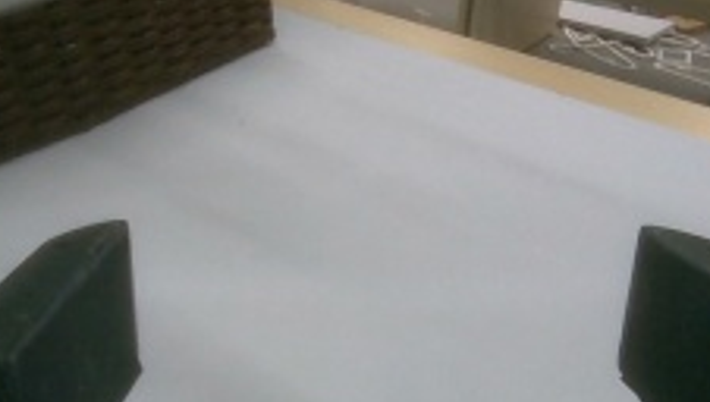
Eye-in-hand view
### Say how far the spot at (545,39) is from the spot at (585,356). In cm, please.
217.2 centimetres or so.

### Between the spot at (604,4) and the spot at (139,168), which is at greater depth?
It's the spot at (604,4).

### What's the range from the camera to the spot at (585,136), in cm?
43.7 centimetres, roughly.

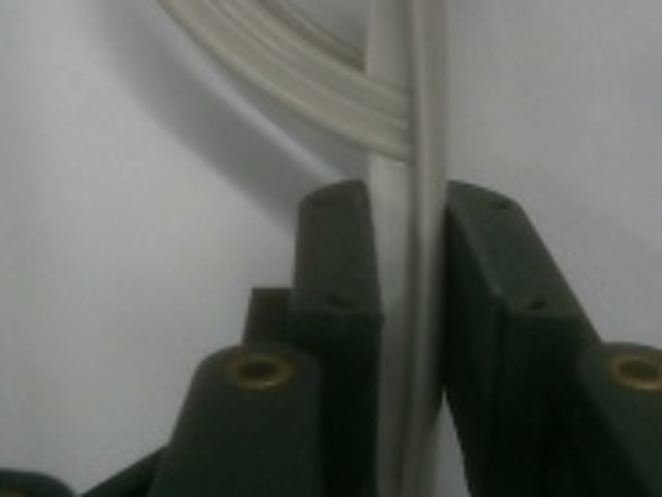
### Say how far the spot at (52,88) is from the spot at (271,401). In cm, please.
9.2 centimetres or so.

### Between the spot at (271,401) and the spot at (415,55), which is at greater depth?
It's the spot at (415,55).

### What's the range from the camera to the spot at (246,383), in cm?
6.8 centimetres, roughly.

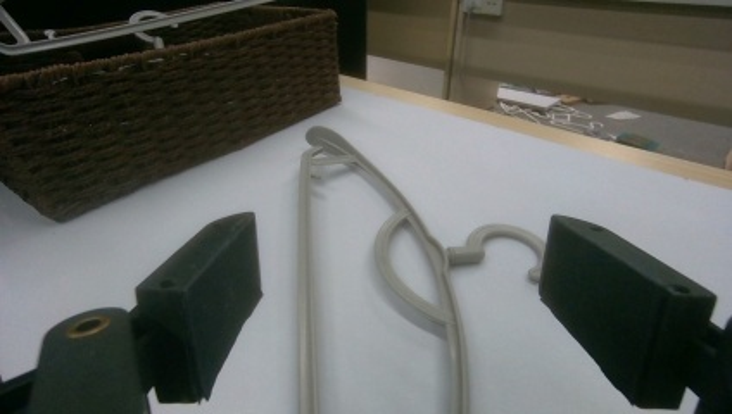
### Say how far the spot at (38,268) is from the basket at pixel (173,95). In cm, please.
18.4 centimetres or so.

### Between the spot at (682,145) and the basket at pixel (173,95), which is at greater depth?
It's the spot at (682,145).

### What's the range from the camera to the spot at (722,209), in cm?
32.9 centimetres, roughly.

